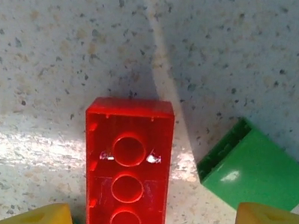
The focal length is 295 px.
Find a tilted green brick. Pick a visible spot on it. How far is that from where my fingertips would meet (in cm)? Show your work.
Where the fingertips would meet: pixel (153, 218), depth ≈ 9.3 cm
Tilted green brick: pixel (258, 170), depth ≈ 11.8 cm
Ahead = object depth − fingertip depth = 11.8 − 9.3 = 2.5 cm
Right of the fingertips ≈ 4.3 cm
Down from the fingertips ≈ -1.0 cm
Total distance = √(ahead² + right² + down²) = √(2.5² + 4.3² + (-1.0)²) = 5.1 cm
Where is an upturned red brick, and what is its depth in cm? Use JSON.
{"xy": [129, 177], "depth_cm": 11.4}
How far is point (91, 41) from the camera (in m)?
0.120
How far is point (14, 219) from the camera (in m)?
0.078
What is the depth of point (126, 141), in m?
0.110
